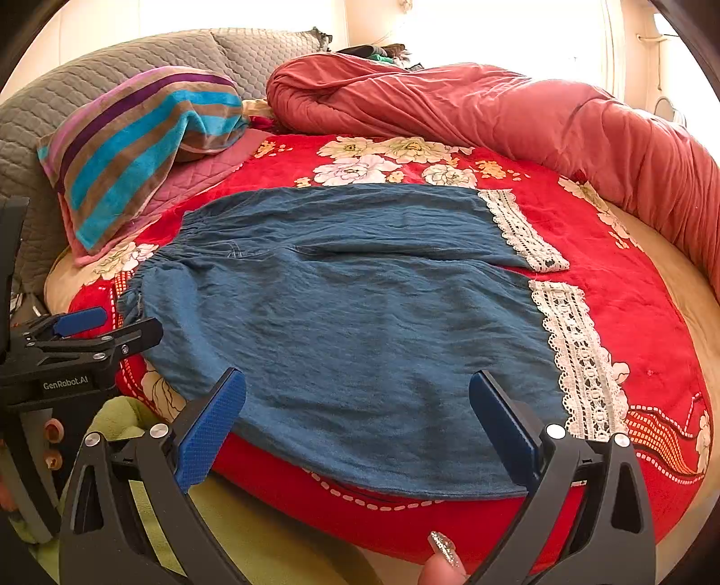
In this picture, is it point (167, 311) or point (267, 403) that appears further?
point (167, 311)

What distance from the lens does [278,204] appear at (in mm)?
369

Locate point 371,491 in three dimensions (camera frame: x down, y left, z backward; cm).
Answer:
(11.8, -0.8, -13.9)

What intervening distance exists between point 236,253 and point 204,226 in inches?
3.57

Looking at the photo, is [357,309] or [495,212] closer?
[357,309]

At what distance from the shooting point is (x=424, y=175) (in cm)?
45.5

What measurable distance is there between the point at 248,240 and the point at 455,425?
0.29m

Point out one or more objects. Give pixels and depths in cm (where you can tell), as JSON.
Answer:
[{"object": "grey quilted headboard", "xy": [68, 90]}, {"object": "rolled red-orange duvet", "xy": [496, 113], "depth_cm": 48.6}, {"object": "lace hems", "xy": [580, 356]}]

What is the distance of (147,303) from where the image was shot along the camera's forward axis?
21.0 centimetres

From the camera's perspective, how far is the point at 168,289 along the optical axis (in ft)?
0.74

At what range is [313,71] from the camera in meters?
0.64

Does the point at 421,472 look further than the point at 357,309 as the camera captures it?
No

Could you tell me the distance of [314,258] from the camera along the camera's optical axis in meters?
0.28

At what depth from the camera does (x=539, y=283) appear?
240 mm

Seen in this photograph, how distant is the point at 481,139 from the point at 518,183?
0.18 metres

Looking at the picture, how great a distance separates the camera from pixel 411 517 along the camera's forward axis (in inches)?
5.09

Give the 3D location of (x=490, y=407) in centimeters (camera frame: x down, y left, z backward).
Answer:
(4.1, -5.0, -8.9)

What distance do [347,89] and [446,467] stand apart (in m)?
0.87
